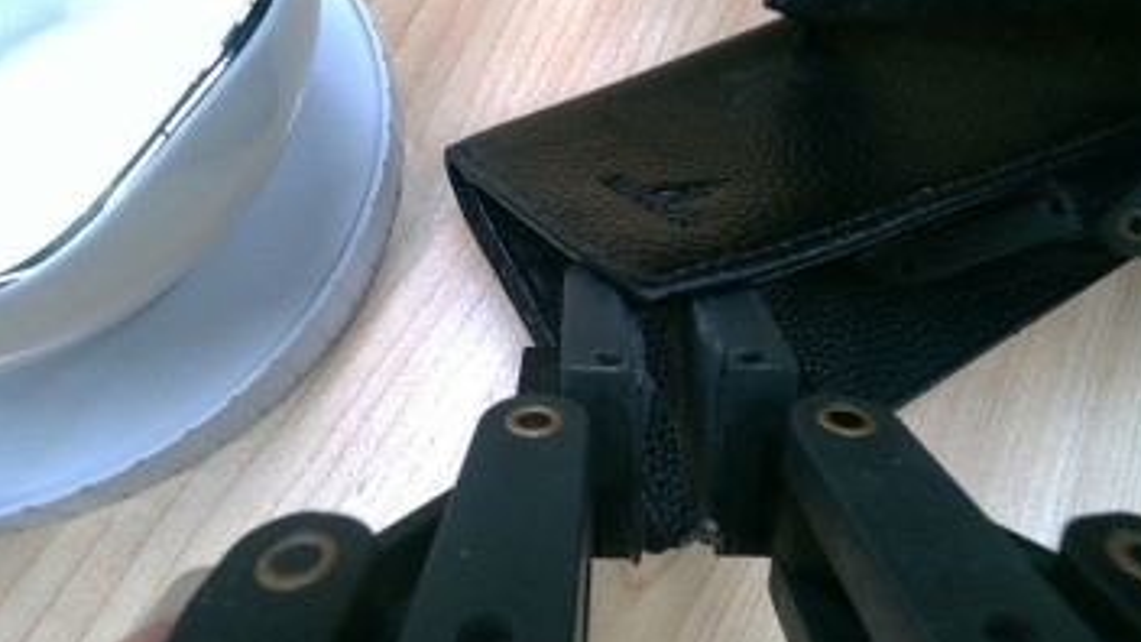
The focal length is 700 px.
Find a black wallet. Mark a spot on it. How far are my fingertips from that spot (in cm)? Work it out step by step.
Where the fingertips would meet: pixel (641, 309), depth ≈ 11.2 cm
Black wallet: pixel (870, 163), depth ≈ 10.6 cm
Forward = object depth - fingertip depth = 10.6 - 11.2 = -0.6 cm
Right of the fingertips ≈ 3.4 cm
Down from the fingertips ≈ -2.2 cm
Straight-line distance = √(forward² + right² + down²) = √((-0.6)² + 3.4² + (-2.2)²) = 4.1 cm
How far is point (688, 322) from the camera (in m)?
0.087
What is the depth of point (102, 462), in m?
0.133
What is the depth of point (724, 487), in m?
0.077
